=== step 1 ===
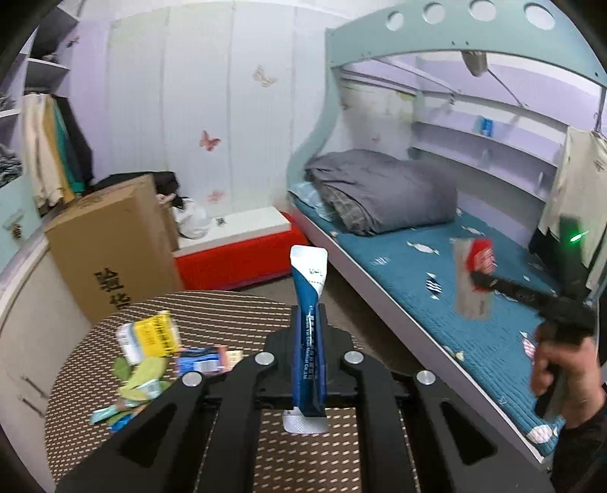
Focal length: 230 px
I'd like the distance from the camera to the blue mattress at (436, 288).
80.9 cm from the camera.
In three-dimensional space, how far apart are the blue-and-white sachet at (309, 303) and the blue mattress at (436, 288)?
Close to 87.0 cm.
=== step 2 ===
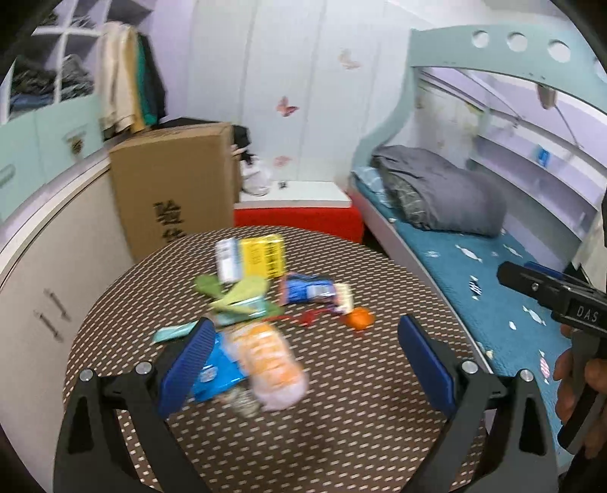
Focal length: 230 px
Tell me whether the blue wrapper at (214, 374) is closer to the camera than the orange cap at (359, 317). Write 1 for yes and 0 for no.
1
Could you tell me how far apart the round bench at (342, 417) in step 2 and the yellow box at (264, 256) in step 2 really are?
About 23.3 cm apart.
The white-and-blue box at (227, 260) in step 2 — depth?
It's roughly 31.3 cm from the lens.
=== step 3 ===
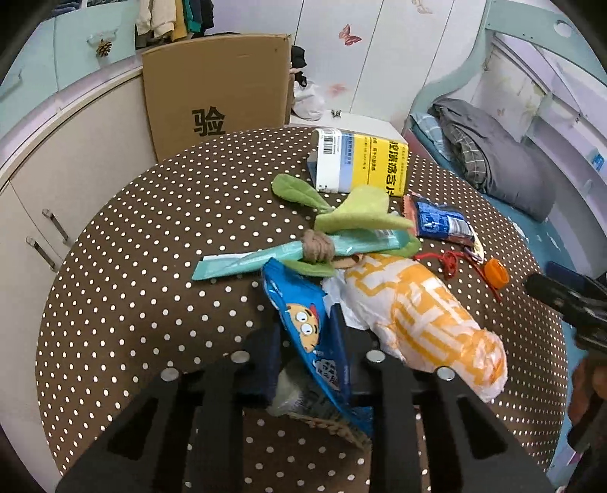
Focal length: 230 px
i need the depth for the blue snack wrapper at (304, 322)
Estimated at 10.6 cm.
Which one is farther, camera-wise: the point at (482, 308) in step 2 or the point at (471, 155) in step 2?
That's the point at (471, 155) in step 2.
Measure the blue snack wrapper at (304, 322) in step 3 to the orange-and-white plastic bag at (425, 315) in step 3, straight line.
About 6.0 cm apart.
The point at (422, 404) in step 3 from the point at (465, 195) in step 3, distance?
I get 29.5 cm.
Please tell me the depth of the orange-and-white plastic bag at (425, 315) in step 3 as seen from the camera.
The orange-and-white plastic bag at (425, 315) in step 3 sits about 10.2 cm away.
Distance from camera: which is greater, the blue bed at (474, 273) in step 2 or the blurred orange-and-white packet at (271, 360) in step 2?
It would be the blue bed.
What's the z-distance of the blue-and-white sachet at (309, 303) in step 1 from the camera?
That's 11.4 cm.
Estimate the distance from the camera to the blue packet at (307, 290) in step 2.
It's 30.1 cm away.
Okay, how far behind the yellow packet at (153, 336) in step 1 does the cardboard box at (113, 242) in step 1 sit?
Roughly 30.9 cm.
